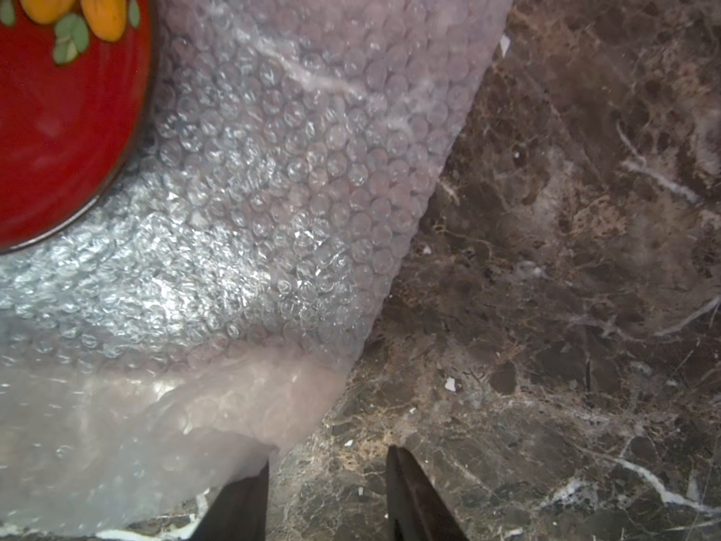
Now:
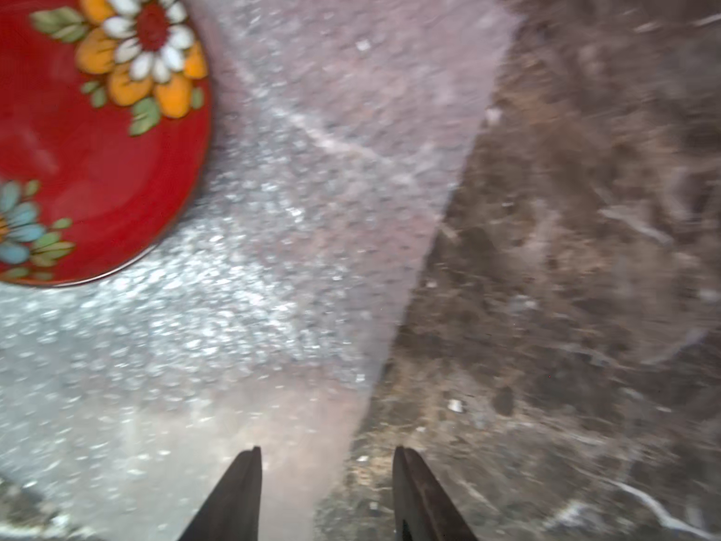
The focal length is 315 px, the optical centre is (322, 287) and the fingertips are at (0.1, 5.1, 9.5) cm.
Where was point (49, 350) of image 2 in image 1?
out of view
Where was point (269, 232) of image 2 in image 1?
[236, 190]
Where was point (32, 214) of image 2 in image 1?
out of view
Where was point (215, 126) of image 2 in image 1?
[161, 52]
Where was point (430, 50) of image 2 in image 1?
out of view
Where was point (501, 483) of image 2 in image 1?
[497, 464]
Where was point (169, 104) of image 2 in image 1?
[100, 22]
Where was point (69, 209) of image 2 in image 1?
out of view
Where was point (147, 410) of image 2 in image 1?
[104, 396]
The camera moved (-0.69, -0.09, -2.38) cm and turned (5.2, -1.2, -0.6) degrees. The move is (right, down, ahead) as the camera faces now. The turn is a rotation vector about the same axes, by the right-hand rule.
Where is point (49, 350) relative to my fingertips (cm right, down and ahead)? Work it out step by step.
Match in image 1: out of view, so can't triangulate
Depth: about 16.7 cm
Right of the camera: about -14.5 cm
Down from the camera: about 3.1 cm
From the fingertips = (right, down, depth) - fingertips = (-14.5, 3.1, 16.7) - (0.1, 5.1, 9.5) = (-14.6, -2.0, 7.2) cm
Is that point where the fingertips would close? no
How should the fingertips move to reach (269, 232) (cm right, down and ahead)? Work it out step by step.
Match in image 1: (236, 190)
Lens distortion: small
With the camera's turn undone = (236, 190) rotated by (-5.2, 1.2, 0.6) degrees = (246, 220)
Disparity in x = 246 - 269 = -23 px
Pixels from centre = 246 - 322 = -76 px
Depth = (focal length * move right - pixels from centre * move ahead) / disparity = (315 * (-0.69) - (-76) * (-2.38)) / (-23) = (-217.35 - 180.88) / (-23) = -398.23 / (-23) = 17.3 cm
Right of the camera: about -2.9 cm
Down from the camera: about -2.8 cm
From the fingertips = (right, down, depth) - fingertips = (-2.9, -2.8, 17.3) - (0.1, 5.1, 9.5) = (-3.0, -7.9, 7.8) cm
Is that point where the fingertips would close? no
